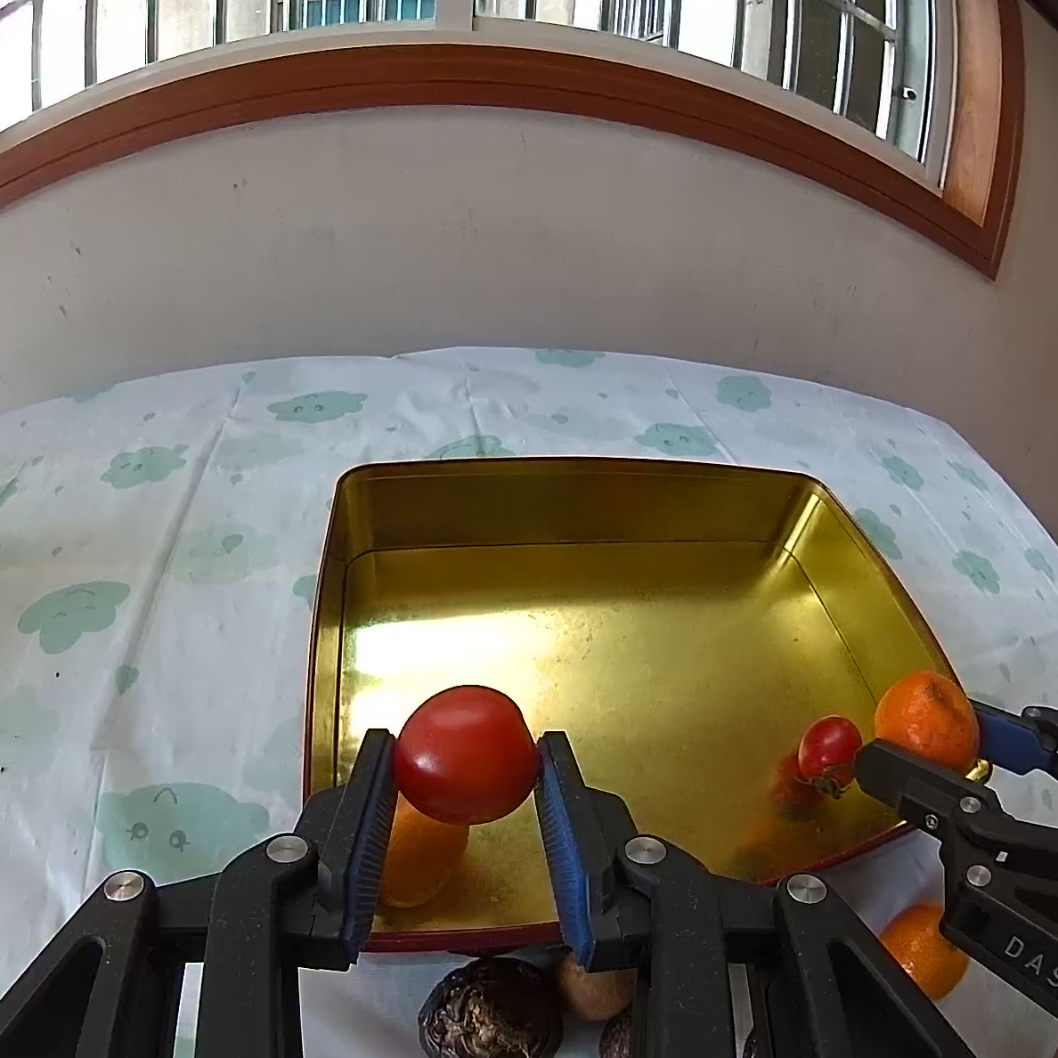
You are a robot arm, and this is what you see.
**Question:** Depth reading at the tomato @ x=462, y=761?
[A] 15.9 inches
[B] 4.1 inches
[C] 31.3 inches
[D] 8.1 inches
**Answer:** B

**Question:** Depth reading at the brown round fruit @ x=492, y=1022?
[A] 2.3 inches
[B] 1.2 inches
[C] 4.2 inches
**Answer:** C

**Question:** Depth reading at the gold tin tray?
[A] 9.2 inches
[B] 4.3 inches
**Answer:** A

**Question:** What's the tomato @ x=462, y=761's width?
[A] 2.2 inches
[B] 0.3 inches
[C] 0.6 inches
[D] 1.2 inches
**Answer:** D

